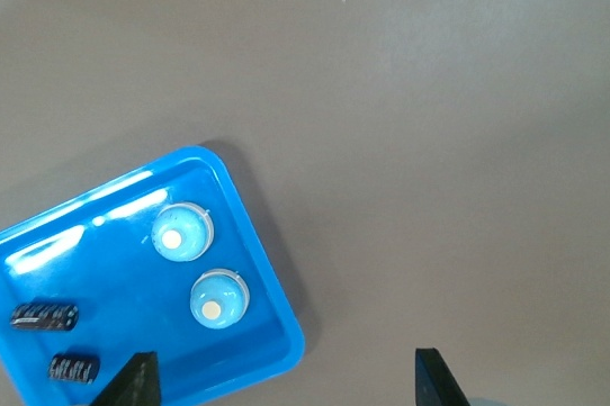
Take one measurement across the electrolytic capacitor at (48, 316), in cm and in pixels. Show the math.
Real span ≈ 6.8 cm
Edges: (11, 315), (77, 318)
Apparent span = √((77 - 11)² + (318 - 315)²) = 66 px
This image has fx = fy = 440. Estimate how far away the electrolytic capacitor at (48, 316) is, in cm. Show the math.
Depth = focal length · real span / apparent span = 440 · 6.8 / 66 = 45.3 cm
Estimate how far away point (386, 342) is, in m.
0.493
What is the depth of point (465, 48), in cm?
43.8
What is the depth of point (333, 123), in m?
0.457
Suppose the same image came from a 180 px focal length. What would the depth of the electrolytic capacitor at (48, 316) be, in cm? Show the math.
Depth = focal length · real span / apparent span = 180 · 6.8 / 66 = 18.5 cm
